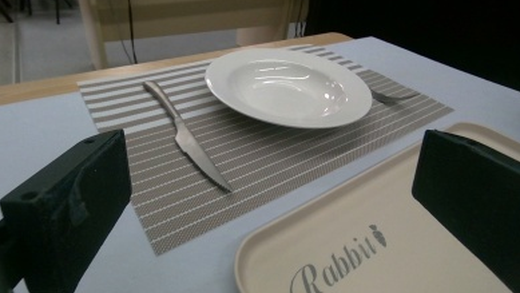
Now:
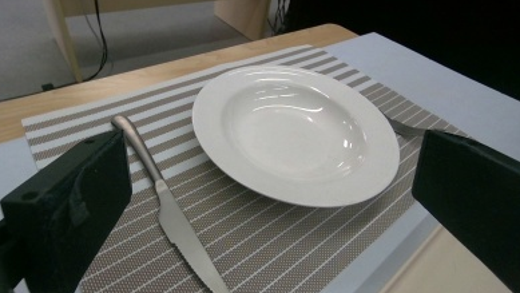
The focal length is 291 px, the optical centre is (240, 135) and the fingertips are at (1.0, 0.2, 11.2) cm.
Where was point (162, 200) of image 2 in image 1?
[179, 128]
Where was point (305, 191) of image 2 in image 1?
[291, 119]
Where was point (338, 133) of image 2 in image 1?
[322, 90]
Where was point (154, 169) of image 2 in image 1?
[175, 112]
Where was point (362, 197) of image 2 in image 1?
[339, 123]
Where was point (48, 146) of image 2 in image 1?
[97, 97]
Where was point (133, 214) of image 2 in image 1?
[155, 138]
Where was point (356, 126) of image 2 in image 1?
[336, 84]
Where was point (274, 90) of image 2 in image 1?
[272, 64]
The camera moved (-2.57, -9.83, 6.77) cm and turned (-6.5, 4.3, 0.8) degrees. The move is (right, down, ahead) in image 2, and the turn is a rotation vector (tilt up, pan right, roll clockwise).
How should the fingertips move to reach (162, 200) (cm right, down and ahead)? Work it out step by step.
In image 1: (179, 128)
Lens distortion: small
Without the rotation = (179, 128) rotated by (6.5, -4.3, -0.8) degrees = (155, 95)
Shift in y = 95 − 200 = -105 px
Pixels from centre = 95 − 135 = -40 px
Depth = (focal length × move down − pixels from centre × move ahead) / shift = (291 × (-9.83) − (-40) × 6.77) / (-105) = (-2860.53 − (-270.8)) / (-105) = -2589.73 / (-105) = 24.7 cm
Right of the camera = (x − centre x) × depth / focal length = (162 − 240) × 24.7 / 291 = -6.6 cm
Down from the camera = (y − centre y) × depth / focal length = (200 − 135) × 24.7 / 291 = 5.5 cm
From the fingertips = (right, down, depth) − fingertips = (-6.6, 5.5, 24.7) − (1.0, 0.2, 11.2) = (-7.6, 5.3, 13.5) cm
If I closed now, would that point be between the fingertips? no
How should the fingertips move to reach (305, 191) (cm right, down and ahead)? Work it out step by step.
In image 1: (291, 119)
Lens distortion: small
Without the rotation = (291, 119) rotated by (6.5, -4.3, -0.8) degrees = (269, 85)
Shift in y = 85 − 191 = -106 px
Pixels from centre = 85 − 135 = -50 px
Depth = (focal length × move down − pixels from centre × move ahead) / shift = (291 × (-9.83) − (-50) × 6.77) / (-106) = (-2860.53 − (-338.5)) / (-106) = -2522.03 / (-106) = 23.8 cm
Right of the camera = (x − centre x) × depth / focal length = (305 − 240) × 23.8 / 291 = 5.3 cm
Down from the camera = (y − centre y) × depth / focal length = (191 − 135) × 23.8 / 291 = 4.6 cm
From the fingertips = (right, down, depth) − fingertips = (5.3, 4.6, 23.8) − (1.0, 0.2, 11.2) = (4.3, 4.4, 12.6) cm
If I closed now, would that point be between the fingertips? no
